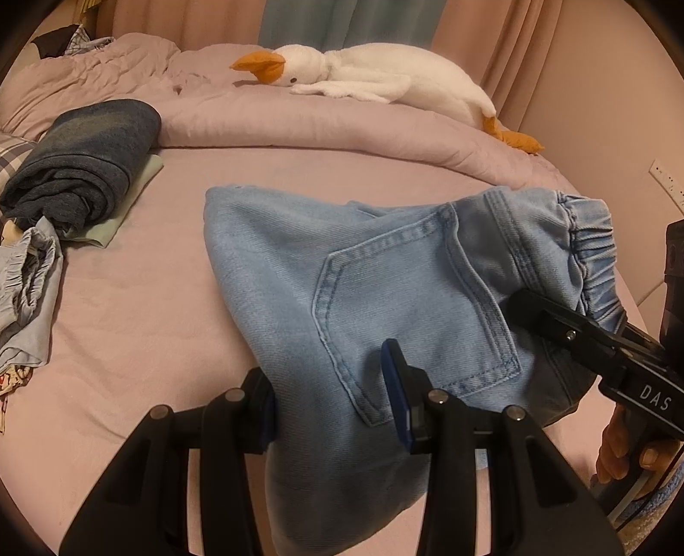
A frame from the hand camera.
light-blue jeans pixel: (384, 278)
camera-to-spot at (383, 274) distance: 5 inches
bed pixel: (148, 320)
